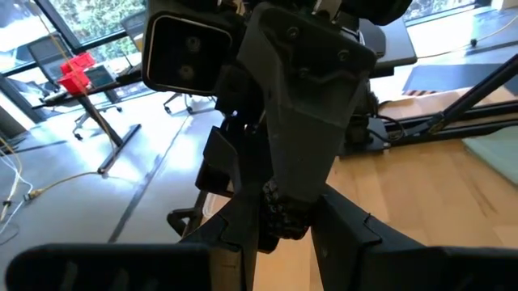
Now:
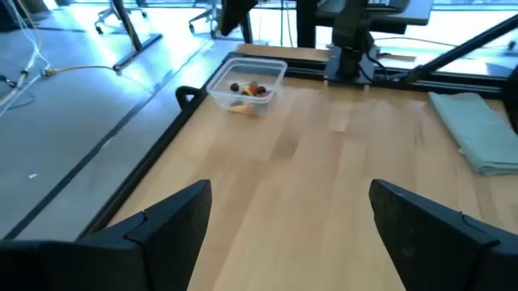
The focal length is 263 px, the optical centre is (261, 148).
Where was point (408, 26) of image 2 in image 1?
[395, 68]
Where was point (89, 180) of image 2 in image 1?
out of view
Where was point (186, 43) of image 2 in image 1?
[165, 125]
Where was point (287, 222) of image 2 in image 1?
out of view
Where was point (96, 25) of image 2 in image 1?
[75, 132]
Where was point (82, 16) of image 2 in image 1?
[59, 128]
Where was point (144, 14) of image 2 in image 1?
[119, 109]
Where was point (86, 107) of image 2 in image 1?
[76, 223]
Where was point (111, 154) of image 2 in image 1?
hidden
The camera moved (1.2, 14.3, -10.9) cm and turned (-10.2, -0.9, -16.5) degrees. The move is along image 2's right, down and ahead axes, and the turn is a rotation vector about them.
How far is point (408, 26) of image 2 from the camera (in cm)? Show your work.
Same point in image 1: (395, 68)
Lens distortion: small
Corrected for the turn = (395, 68) rotated by (10.2, 0.9, 16.5) degrees = (434, 60)
Parallax in y = 60 − 26 = 34 px
Pixels from centre = 60 − 148 = -88 px
Depth = (focal length × move down − pixels from centre × move ahead) / parallax = (263 × 14.3 − (-88) × (-10.9)) / 34 = (3760.9 − 959.2) / 34 = 2801.7 / 34 = 82.4 cm
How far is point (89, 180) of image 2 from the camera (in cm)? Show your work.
Same point in image 1: out of view, so can't triangulate
Depth ≈ 169.4 cm
